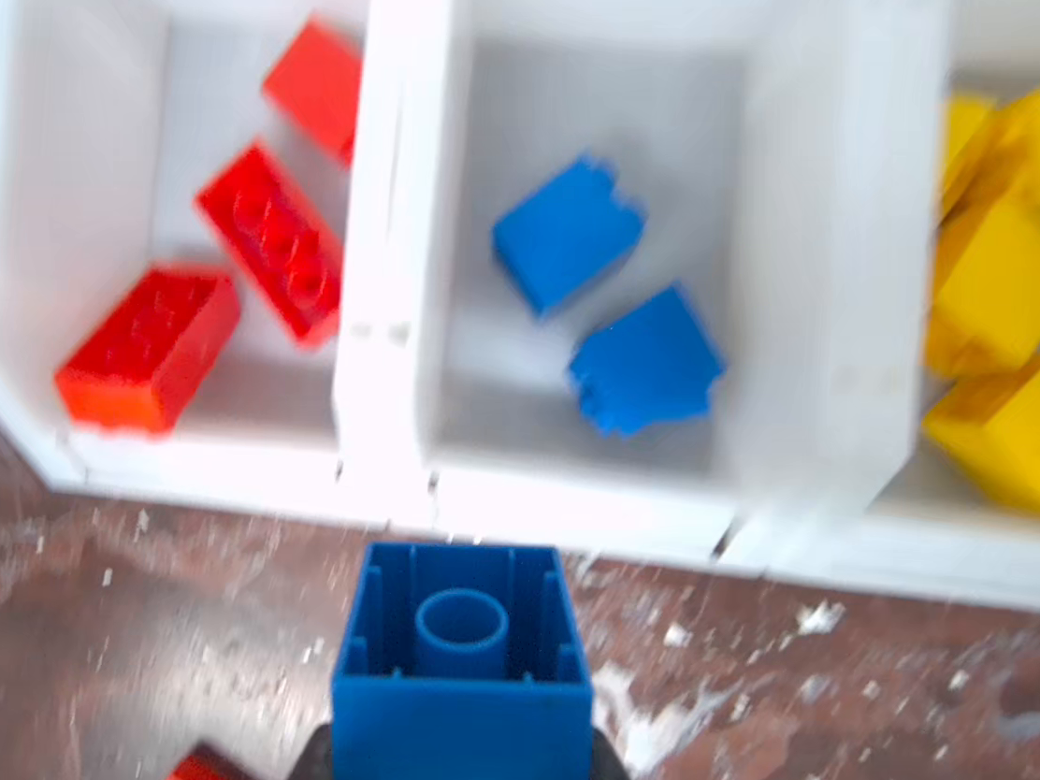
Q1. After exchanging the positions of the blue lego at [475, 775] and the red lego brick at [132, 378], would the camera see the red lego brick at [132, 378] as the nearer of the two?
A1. yes

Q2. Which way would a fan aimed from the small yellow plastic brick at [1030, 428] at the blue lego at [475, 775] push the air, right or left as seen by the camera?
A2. left

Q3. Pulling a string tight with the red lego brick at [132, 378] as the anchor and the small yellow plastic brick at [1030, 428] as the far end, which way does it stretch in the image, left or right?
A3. right

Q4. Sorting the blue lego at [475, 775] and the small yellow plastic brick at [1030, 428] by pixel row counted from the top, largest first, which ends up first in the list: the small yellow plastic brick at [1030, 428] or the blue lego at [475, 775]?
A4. the blue lego

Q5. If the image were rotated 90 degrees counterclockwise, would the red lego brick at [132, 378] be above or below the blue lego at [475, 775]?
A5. below

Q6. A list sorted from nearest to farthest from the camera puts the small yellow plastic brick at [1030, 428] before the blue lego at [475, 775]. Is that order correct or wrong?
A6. wrong

